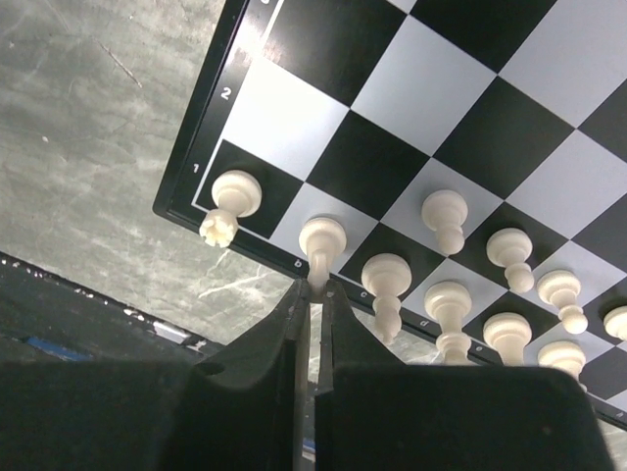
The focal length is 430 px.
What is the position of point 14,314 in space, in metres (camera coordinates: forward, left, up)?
(0.250, 0.171, -0.045)

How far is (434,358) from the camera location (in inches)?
9.05

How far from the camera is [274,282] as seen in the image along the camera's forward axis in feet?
0.689

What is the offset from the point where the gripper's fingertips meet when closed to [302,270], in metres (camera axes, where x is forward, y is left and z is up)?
(0.030, 0.006, 0.003)

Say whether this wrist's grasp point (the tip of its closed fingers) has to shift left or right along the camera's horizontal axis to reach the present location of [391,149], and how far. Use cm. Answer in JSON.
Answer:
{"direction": "right", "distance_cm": 2.4}

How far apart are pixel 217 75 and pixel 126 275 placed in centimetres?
12.9

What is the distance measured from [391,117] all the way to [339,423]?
0.385 feet

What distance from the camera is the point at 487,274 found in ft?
0.549

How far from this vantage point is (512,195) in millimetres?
145

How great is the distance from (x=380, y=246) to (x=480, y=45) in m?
0.078

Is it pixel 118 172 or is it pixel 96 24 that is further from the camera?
pixel 118 172

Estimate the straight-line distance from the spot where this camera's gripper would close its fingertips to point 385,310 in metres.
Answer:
0.027

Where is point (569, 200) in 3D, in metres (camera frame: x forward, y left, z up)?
(0.143, -0.089, 0.012)

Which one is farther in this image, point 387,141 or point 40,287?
point 40,287

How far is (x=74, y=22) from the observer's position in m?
0.146

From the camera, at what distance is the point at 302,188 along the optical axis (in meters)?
0.154

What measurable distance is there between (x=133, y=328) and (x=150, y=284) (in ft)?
0.131

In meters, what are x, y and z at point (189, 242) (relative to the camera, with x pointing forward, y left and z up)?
(0.201, 0.058, -0.003)

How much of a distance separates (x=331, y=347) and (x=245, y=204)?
7.8 centimetres

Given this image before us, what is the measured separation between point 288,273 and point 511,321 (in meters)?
0.096

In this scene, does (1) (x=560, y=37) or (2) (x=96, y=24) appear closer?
(1) (x=560, y=37)

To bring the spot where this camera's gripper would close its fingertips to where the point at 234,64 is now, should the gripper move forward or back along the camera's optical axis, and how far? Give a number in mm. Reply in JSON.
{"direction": "back", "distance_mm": 19}

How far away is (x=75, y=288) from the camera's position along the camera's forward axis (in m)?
0.231

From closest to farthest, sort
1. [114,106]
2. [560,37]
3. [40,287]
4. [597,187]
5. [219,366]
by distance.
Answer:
[219,366], [560,37], [597,187], [114,106], [40,287]

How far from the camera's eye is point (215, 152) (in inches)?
5.92

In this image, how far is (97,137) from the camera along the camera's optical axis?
172 millimetres

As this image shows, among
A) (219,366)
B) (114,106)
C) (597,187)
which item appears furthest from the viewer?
(114,106)
